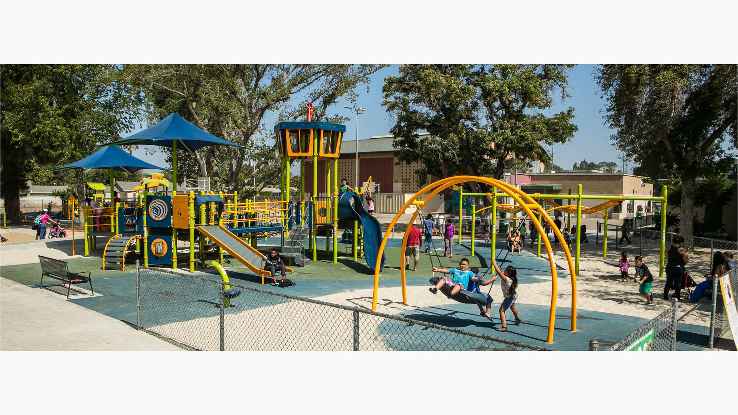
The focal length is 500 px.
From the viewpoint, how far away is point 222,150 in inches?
1296

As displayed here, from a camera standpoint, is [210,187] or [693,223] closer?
[693,223]

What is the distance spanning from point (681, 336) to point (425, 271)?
8008mm

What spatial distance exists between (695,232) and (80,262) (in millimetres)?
30229

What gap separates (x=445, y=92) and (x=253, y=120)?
34.1 ft

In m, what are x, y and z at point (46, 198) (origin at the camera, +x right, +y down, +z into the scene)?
(-49.10, -1.38, 76.25)

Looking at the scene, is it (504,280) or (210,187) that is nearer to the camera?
(504,280)

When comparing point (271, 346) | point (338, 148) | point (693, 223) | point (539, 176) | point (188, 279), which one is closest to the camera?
point (271, 346)

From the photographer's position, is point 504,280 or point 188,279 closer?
point 504,280

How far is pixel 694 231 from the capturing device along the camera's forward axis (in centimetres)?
2773

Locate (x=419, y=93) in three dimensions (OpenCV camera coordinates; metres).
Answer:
(2.78, -6.25, 27.56)

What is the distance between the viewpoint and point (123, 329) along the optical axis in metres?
8.45

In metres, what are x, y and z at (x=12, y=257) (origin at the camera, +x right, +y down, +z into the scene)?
(-12.25, 1.72, 17.20)

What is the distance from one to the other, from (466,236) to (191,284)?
18.1m

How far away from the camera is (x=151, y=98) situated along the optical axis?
31141 mm

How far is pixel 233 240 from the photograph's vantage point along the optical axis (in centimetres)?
1481

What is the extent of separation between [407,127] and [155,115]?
1559cm

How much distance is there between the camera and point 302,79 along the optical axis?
27156 mm

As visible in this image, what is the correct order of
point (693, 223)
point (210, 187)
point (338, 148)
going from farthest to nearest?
point (210, 187), point (693, 223), point (338, 148)

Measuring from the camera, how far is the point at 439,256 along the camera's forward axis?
19.3m

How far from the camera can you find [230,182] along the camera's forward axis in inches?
1108

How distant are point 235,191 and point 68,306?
17.6 meters

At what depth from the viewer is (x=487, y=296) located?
29.7ft
